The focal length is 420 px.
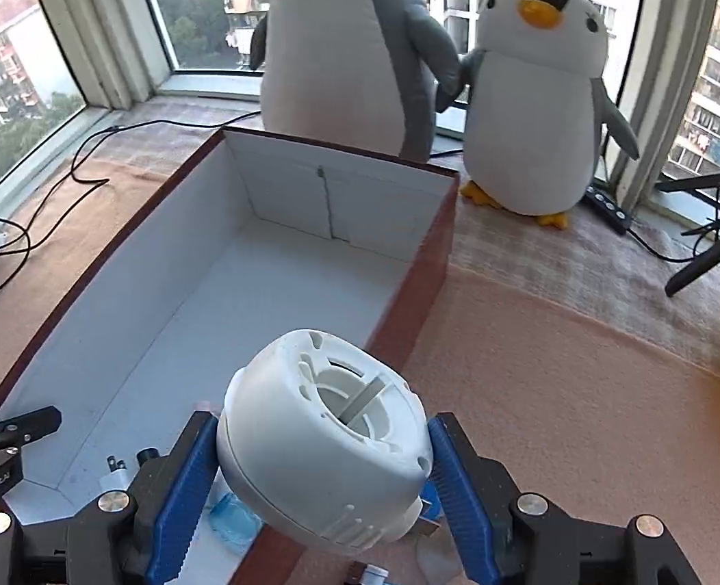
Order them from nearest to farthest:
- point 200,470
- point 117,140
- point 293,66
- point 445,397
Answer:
point 200,470 < point 445,397 < point 293,66 < point 117,140

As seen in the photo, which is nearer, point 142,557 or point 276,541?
point 142,557

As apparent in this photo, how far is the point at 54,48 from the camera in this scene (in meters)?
0.46

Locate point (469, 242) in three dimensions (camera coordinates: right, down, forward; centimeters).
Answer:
(9.6, -4.4, 36.0)

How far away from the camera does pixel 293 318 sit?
0.32 meters

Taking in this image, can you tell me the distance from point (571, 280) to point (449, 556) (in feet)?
0.79

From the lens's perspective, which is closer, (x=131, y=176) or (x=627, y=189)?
(x=627, y=189)

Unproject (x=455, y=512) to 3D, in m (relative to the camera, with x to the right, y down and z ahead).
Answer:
(0.023, 0.050, 0.086)

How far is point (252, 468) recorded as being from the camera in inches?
3.58

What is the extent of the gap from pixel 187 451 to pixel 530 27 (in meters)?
0.32

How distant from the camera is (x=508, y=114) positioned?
304 mm

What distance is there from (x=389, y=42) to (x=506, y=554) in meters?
0.35

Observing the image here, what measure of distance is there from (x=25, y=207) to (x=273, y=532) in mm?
579

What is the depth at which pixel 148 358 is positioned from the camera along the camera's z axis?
30.4cm

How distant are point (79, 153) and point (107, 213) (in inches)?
7.97

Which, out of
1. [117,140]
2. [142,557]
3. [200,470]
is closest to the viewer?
[142,557]

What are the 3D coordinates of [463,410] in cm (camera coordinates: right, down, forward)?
(7.0, 7.9, 27.1)

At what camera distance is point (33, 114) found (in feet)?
1.56

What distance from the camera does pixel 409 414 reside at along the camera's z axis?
11.1 cm

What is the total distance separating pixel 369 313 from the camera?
0.32m

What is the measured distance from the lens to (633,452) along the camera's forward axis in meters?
0.24

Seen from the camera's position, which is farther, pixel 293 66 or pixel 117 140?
pixel 117 140

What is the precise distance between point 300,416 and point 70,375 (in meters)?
0.23
